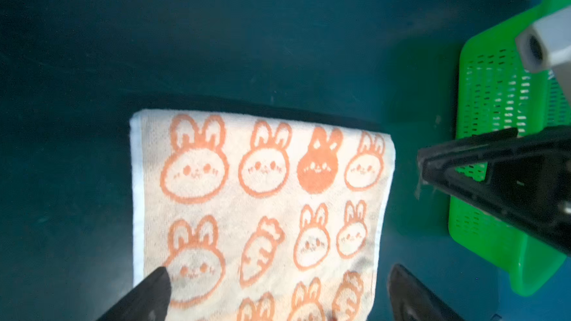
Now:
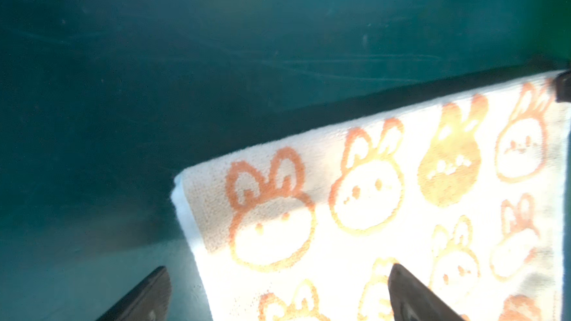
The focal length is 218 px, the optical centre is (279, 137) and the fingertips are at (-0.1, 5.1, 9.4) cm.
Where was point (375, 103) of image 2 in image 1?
[273, 112]
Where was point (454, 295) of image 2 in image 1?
[311, 259]
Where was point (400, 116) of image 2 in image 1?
[289, 123]
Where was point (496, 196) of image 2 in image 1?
[343, 196]
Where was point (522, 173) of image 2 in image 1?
[360, 186]
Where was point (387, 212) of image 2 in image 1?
[275, 185]
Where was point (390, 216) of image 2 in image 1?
[276, 188]
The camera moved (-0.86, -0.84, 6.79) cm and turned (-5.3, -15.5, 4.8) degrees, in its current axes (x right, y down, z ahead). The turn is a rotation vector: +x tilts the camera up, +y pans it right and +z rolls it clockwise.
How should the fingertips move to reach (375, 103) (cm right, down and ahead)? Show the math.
Match in image 1: (273, 112)
Lens distortion: small
Corrected for the turn = (273, 112) rotated by (5.3, 15.5, -4.8) degrees = (330, 88)
Disparity in x = 330 - 375 = -45 px
Pixels from centre = 330 - 279 = 51 px
Depth = (focal length * move right - pixels from centre * move ahead) / disparity = (218 * (-0.86) - 51 * 6.79) / (-45) = (-187.48 - 346.29) / (-45) = -533.77 / (-45) = 11.9 cm
Right of the camera = (x - centre x) * depth / focal length = (375 - 279) * 11.9 / 218 = 5.2 cm
Down from the camera = (y - centre y) * depth / focal length = (103 - 137) * 11.9 / 218 = -1.9 cm
Offset = (right, down, depth) - fingertips = (5.2, -1.9, 11.9) - (-0.1, 5.1, 9.4) = (5.3, -7.0, 2.5) cm
Is that point where the fingertips would close? no
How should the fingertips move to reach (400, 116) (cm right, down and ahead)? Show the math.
Match in image 1: (289, 123)
Lens distortion: small
Corrected for the turn = (289, 123) rotated by (5.3, 15.5, -4.8) degrees = (349, 98)
Disparity in x = 349 - 400 = -51 px
Pixels from centre = 349 - 279 = 70 px
Depth = (focal length * move right - pixels from centre * move ahead) / disparity = (218 * (-0.86) - 70 * 6.79) / (-51) = (-187.48 - 475.3) / (-51) = -662.78 / (-51) = 13.0 cm
Right of the camera: about 7.2 cm
Down from the camera: about -1.1 cm
Offset = (right, down, depth) - fingertips = (7.2, -1.1, 13.0) - (-0.1, 5.1, 9.4) = (7.3, -6.2, 3.6) cm
Is that point where the fingertips would close? no
